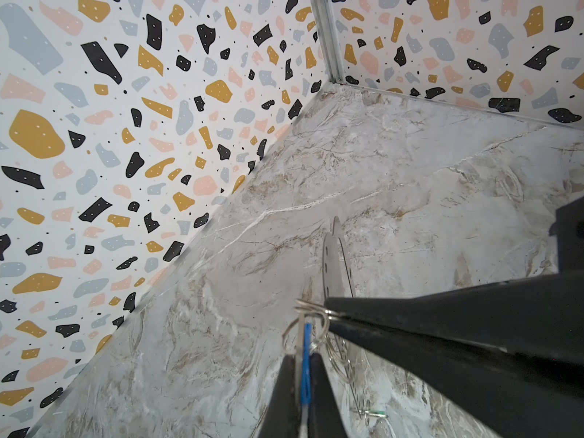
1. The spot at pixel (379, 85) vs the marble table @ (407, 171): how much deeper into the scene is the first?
~20.5 cm
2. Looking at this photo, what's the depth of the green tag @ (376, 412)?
~33.3 cm
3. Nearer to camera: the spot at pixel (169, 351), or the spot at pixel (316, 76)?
the spot at pixel (169, 351)
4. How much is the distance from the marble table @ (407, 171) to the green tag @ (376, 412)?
~40.6 cm
